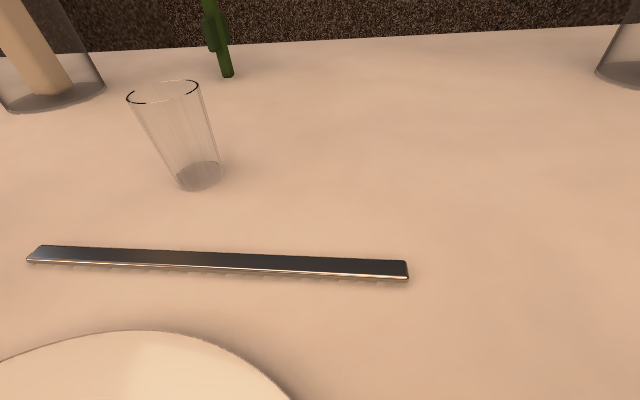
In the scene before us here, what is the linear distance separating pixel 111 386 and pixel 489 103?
53.2cm

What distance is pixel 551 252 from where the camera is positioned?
210mm

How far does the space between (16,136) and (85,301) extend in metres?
0.442

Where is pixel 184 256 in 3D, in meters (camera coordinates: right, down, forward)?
(-0.111, 0.046, 0.222)

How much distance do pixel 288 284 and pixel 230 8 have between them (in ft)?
17.429

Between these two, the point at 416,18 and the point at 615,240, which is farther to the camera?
the point at 416,18

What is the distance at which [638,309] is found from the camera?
0.173 metres

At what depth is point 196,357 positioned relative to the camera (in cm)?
15.5

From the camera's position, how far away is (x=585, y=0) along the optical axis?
12.458 feet

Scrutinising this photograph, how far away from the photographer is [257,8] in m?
4.257

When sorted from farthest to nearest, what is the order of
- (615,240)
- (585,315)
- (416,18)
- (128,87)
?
(416,18)
(128,87)
(615,240)
(585,315)

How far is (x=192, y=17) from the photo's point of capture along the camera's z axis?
4.430 metres

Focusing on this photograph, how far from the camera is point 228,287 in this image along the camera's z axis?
0.205m

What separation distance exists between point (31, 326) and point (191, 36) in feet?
18.479

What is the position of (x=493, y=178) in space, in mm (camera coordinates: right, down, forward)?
(181, -22, 283)

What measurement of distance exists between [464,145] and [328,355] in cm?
29.2

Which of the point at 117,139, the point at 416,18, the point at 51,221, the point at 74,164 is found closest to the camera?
the point at 51,221

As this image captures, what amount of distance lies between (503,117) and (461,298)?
1.039 ft

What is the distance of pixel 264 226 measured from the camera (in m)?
0.251

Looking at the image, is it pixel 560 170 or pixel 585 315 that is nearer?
pixel 585 315

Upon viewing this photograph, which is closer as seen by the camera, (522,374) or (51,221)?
(522,374)

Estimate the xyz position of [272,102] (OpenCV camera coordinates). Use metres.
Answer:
(-0.085, -0.175, 0.487)

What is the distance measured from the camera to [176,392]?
14.3 cm
